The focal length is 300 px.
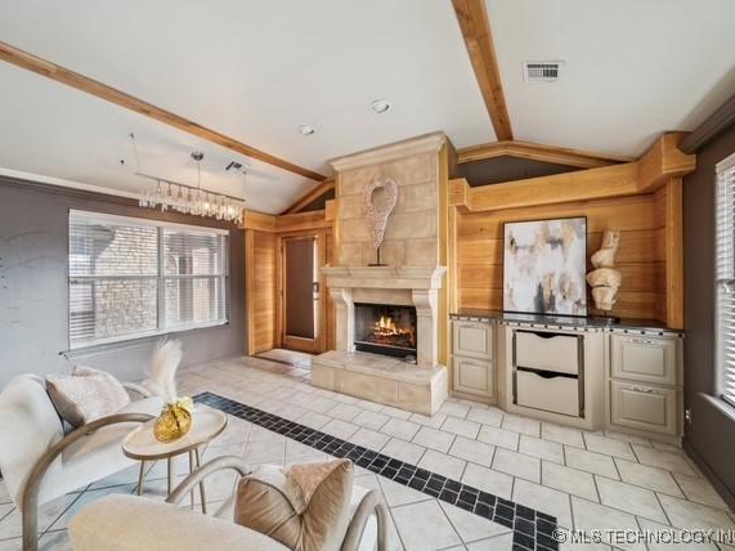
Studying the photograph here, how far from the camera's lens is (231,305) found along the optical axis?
5043mm

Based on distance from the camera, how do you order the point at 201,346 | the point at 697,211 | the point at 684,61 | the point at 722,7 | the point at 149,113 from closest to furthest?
the point at 722,7, the point at 684,61, the point at 697,211, the point at 149,113, the point at 201,346

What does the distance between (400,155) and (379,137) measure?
34cm

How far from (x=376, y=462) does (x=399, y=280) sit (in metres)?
1.75

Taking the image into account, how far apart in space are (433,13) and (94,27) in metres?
2.03

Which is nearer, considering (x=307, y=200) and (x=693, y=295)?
(x=693, y=295)

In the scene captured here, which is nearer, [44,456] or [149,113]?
[44,456]

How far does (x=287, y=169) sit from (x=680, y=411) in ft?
15.3

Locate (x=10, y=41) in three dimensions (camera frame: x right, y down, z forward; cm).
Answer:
(-220, -145, 190)

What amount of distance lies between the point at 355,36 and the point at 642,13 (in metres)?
1.58

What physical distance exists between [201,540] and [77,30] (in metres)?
2.74

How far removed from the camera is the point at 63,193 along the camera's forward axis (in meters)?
3.42

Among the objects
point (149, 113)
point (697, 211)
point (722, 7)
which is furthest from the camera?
point (149, 113)

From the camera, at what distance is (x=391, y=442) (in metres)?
2.51

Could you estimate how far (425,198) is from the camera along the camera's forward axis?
3303 millimetres

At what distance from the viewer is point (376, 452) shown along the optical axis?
7.78 ft

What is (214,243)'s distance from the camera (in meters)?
4.89

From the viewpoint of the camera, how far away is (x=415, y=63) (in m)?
2.20

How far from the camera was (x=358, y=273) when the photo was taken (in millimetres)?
3556

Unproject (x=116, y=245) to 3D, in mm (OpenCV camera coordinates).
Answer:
(-3192, -388, 3867)

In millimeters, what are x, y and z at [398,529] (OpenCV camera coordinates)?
(172, 1402, 1638)

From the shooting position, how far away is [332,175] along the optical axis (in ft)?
14.3

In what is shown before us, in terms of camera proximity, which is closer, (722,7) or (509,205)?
(722,7)
